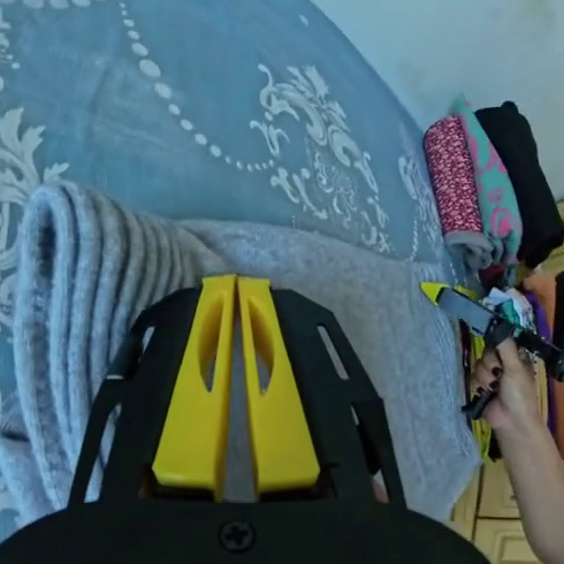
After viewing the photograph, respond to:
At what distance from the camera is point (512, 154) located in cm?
73.6

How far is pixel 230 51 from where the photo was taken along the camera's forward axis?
0.357 meters

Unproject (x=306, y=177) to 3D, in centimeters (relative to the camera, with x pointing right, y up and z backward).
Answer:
(3.3, 12.9, -39.3)

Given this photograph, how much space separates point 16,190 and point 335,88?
0.584 m

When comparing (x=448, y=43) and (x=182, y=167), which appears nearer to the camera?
(x=182, y=167)

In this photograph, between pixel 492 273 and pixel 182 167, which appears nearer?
pixel 182 167

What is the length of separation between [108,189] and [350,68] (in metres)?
0.699

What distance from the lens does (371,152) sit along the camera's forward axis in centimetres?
60.0

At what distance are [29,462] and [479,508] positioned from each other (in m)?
2.086

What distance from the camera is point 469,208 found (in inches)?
30.97

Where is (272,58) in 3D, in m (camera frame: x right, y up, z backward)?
(-0.005, 0.338, -0.425)

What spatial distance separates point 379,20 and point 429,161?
1.383 feet

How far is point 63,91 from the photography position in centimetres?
19.2

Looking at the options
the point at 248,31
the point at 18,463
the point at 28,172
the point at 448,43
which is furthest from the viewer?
the point at 448,43

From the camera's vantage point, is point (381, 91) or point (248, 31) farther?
point (381, 91)

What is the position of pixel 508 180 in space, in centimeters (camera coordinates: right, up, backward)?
(61.7, 27.2, -74.1)

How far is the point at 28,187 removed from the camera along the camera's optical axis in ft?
0.543

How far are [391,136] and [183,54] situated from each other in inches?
23.63

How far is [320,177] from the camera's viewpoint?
16.45 inches

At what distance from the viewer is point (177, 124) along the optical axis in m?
0.272

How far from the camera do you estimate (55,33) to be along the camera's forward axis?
0.189m

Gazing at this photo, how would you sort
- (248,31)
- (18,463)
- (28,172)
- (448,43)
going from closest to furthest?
(18,463)
(28,172)
(248,31)
(448,43)

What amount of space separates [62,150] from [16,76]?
80 mm
